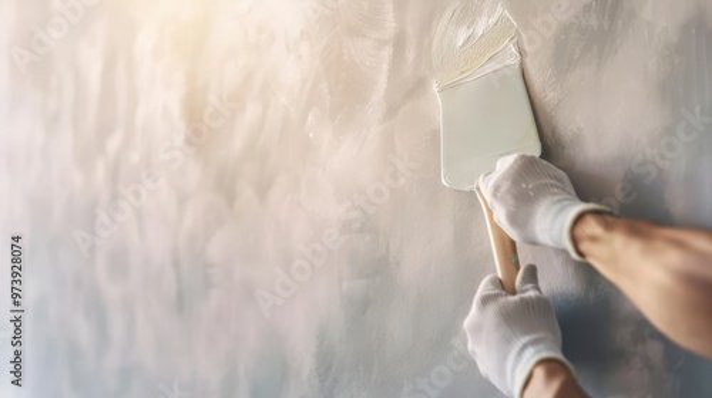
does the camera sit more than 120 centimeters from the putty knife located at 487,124 no
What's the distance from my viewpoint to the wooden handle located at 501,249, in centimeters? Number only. 87.6
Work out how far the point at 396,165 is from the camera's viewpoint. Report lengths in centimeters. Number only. 98.8
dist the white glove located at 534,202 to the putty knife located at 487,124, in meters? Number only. 0.113
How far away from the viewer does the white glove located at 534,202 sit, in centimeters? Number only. 82.8
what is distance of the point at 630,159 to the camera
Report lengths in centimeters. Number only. 82.0
